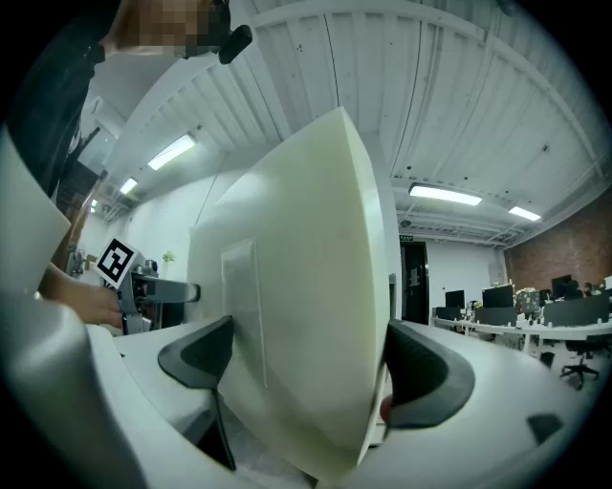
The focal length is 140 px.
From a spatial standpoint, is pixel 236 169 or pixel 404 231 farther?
pixel 404 231

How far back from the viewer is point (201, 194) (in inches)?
60.99

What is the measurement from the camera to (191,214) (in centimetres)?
145.4

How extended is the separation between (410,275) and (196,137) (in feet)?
17.453

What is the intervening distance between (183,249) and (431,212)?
4.295 m

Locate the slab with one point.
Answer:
[296, 315]

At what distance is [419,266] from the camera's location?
3.448 metres

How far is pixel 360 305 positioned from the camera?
0.202 feet

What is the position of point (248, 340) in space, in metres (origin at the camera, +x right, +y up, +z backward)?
(-0.044, -0.073, -0.093)

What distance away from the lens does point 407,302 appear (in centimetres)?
320.9

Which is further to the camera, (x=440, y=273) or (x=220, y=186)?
(x=440, y=273)

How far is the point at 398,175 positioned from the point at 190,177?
10.720ft

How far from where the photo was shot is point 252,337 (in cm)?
9.1

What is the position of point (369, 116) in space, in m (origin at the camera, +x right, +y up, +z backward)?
(0.687, 1.389, -1.203)

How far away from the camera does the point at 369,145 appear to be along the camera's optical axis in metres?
1.299

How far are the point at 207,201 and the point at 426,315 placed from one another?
16.915ft

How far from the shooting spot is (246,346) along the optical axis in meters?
0.093

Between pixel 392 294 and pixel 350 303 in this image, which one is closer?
pixel 350 303
